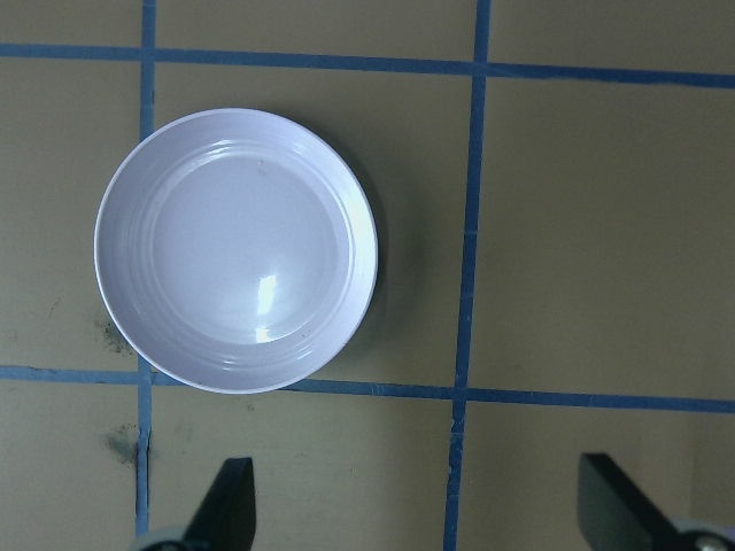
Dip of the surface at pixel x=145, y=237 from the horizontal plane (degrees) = 23
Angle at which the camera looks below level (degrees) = 85
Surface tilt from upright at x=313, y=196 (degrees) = 83
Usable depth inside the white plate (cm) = 2.3
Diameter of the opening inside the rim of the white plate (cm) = 19.2
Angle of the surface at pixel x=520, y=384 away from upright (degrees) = 90
